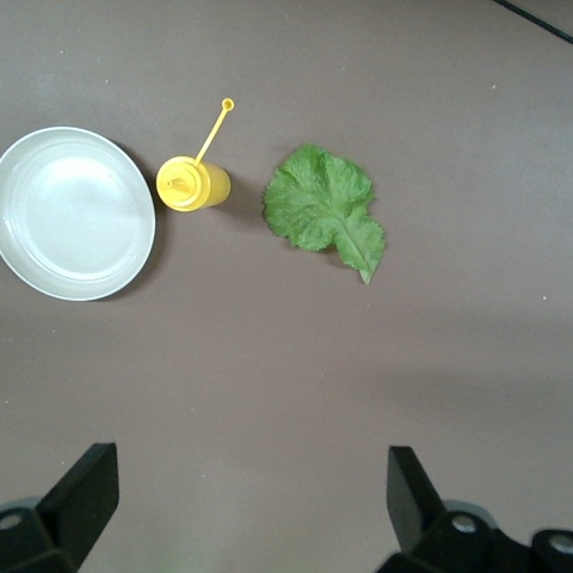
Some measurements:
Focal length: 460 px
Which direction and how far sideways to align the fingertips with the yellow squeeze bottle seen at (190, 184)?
left by 6.9 cm
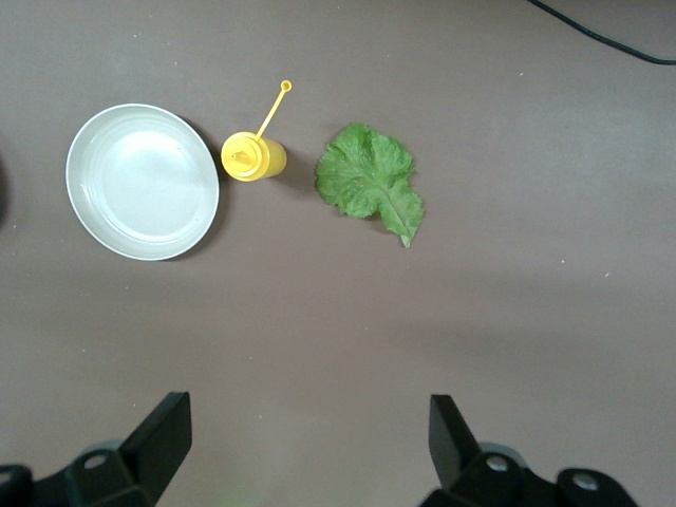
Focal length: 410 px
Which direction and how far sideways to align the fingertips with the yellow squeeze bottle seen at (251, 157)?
left by 7.1 cm
